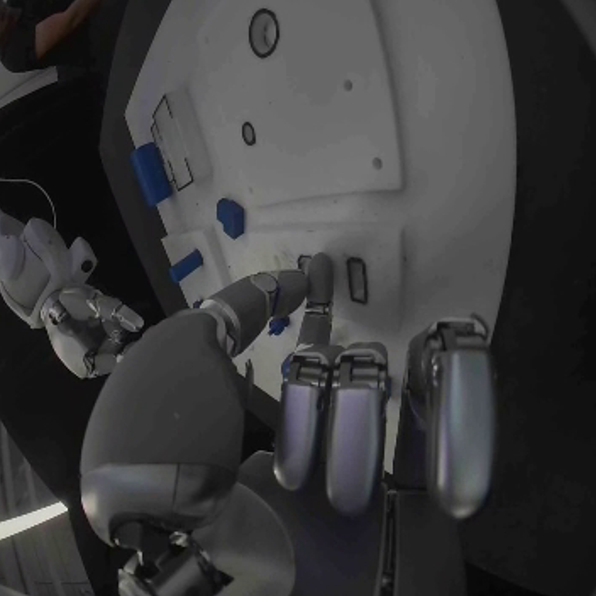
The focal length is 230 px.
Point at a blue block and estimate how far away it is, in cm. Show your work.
Pixel: (148, 165)
Endpoints: (141, 145), (160, 200)
Apparent size = sqrt((160 - 141)^2 + (200 - 145)^2) = 58 px
True size: about 5.8 cm
Depth = focal length * true size / apparent size = 230 * 5.8 / 58 = 23.0 cm
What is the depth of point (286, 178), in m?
0.125
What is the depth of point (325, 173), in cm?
10.6
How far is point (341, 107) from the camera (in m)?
0.083
